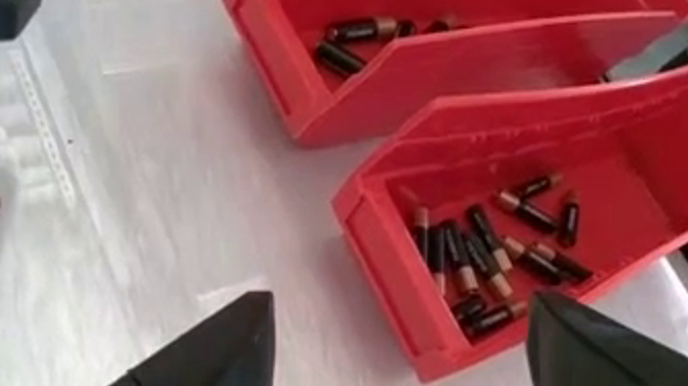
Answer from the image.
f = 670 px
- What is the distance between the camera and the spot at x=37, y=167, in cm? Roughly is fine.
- 29 cm.
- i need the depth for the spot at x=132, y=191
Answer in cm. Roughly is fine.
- 31 cm.
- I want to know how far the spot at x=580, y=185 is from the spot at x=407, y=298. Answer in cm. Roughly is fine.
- 21 cm.
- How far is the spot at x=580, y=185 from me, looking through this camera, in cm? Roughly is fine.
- 45 cm.
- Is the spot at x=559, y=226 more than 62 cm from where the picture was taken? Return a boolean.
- False
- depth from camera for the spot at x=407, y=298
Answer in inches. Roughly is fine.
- 11 in.
